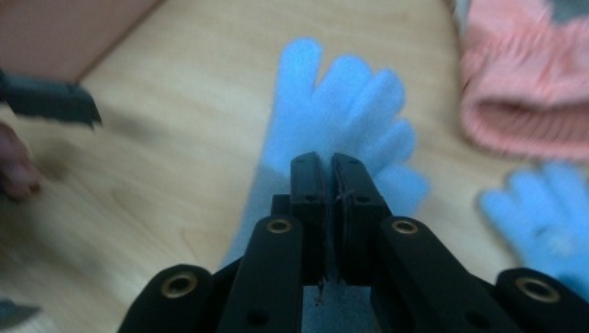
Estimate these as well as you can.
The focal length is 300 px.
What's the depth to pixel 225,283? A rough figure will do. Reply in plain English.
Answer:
Pixel 225,283 has a depth from the camera of 6 cm.
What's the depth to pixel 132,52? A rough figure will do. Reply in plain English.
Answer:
Pixel 132,52 has a depth from the camera of 25 cm.
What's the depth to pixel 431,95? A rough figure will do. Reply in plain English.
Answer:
Pixel 431,95 has a depth from the camera of 20 cm.
